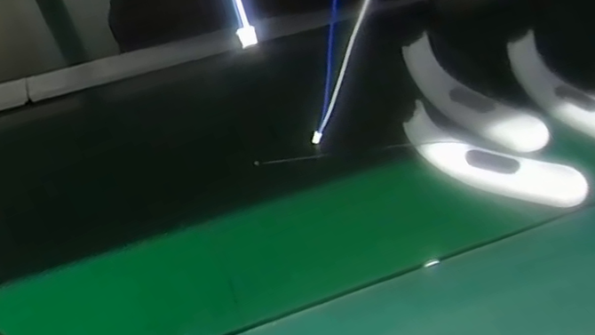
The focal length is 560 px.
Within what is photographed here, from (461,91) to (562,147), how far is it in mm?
136

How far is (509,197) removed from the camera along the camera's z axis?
611 millimetres

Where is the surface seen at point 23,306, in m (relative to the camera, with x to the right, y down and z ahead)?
(-0.289, 0.146, 0.590)

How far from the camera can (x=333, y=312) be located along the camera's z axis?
20.24 inches

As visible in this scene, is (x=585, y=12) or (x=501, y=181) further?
(x=501, y=181)

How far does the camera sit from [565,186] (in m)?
0.582

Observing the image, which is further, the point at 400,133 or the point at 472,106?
the point at 472,106

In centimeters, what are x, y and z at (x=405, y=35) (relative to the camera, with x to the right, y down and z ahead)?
(13.4, -16.3, 68.7)

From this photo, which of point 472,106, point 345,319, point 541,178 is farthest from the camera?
point 472,106

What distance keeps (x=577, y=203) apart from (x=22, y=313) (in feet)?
1.951

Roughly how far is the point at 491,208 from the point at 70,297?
473 millimetres

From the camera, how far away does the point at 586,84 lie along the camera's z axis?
0.655 m

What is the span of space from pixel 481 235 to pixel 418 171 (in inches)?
4.07

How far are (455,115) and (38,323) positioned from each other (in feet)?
1.779

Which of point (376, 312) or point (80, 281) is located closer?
point (376, 312)

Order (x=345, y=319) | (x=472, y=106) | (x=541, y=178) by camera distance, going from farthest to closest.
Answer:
(x=472, y=106) > (x=541, y=178) > (x=345, y=319)

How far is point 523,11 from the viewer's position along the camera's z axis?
71.2cm

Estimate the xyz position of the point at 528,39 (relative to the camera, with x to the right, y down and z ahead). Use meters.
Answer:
(0.288, -0.159, 0.688)

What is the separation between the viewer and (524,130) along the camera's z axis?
0.656 metres

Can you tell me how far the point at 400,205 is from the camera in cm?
66.4

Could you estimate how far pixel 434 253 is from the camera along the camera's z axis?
0.682 meters

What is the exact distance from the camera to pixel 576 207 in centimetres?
57.8

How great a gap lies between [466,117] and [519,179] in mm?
127
